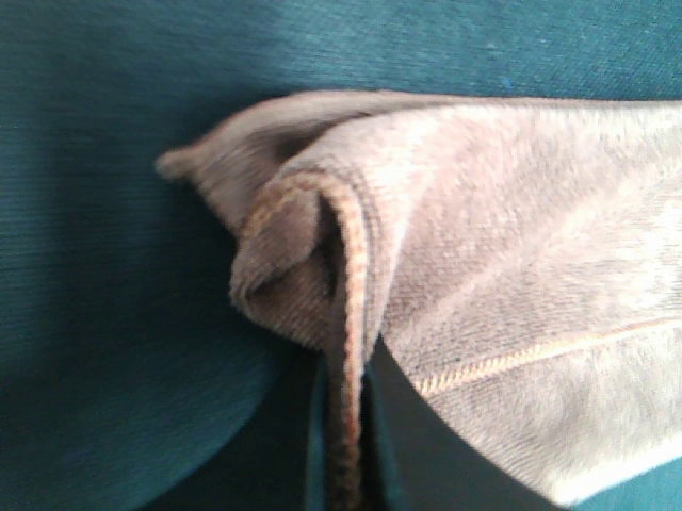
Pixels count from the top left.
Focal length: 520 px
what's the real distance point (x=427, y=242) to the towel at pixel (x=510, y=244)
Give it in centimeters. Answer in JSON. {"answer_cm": 2.9}
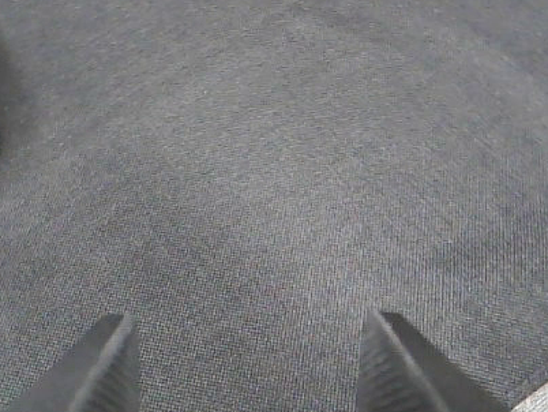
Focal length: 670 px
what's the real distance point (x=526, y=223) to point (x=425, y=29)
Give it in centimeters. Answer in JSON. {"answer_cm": 15.1}
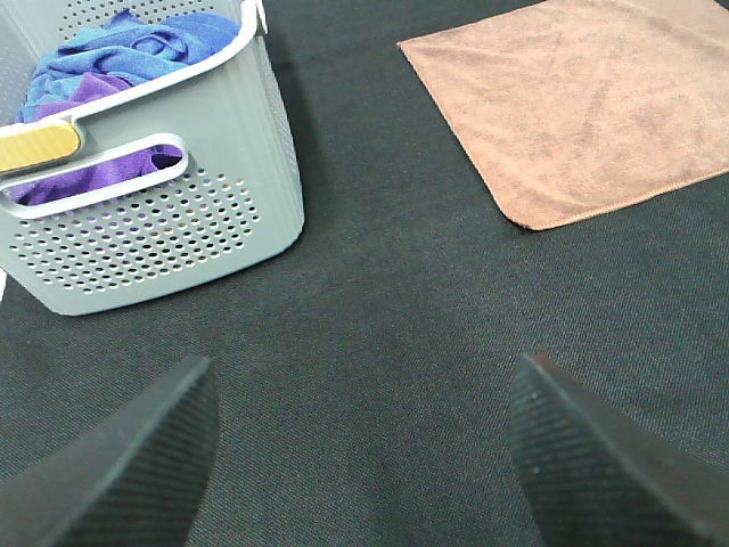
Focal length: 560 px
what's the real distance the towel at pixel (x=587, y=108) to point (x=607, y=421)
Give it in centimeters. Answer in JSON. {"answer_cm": 49.5}
